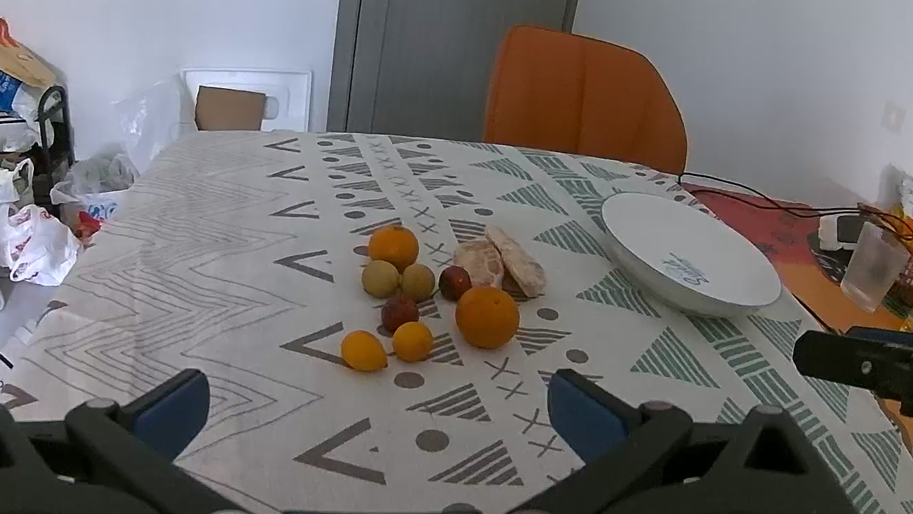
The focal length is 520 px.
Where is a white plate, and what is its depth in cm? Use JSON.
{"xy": [691, 259], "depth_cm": 47.6}
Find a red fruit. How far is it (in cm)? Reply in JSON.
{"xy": [453, 278], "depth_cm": 37.0}
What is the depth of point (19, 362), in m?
0.256
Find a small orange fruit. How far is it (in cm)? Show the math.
Location: (488, 318)
Edge pixels: (455, 317), (519, 317)
Span in the image = 519 - 455 = 64 px
True span ≈ 4.3 cm
Depth = focal length * true span / span in the image = 520 * 4.3 / 64 = 34.9 cm
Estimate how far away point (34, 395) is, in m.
0.238
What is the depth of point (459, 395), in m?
0.297
